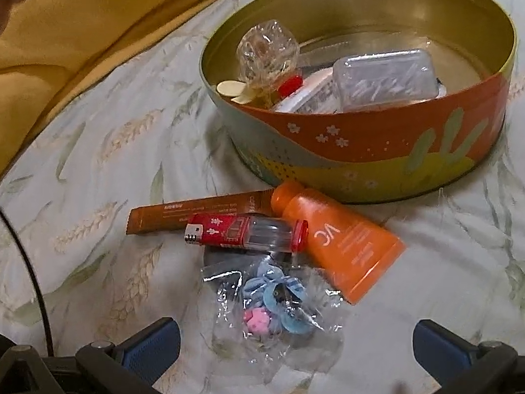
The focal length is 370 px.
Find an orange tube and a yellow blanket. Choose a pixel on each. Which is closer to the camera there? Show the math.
Orange tube: pixel (346, 244), depth ≈ 23.4 cm
Yellow blanket: pixel (71, 33), depth ≈ 39.9 cm
Compare the depths: 23.4 < 39.9
Answer: orange tube
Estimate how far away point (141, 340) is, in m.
0.10
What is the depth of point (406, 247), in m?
0.23
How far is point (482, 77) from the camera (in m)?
0.30
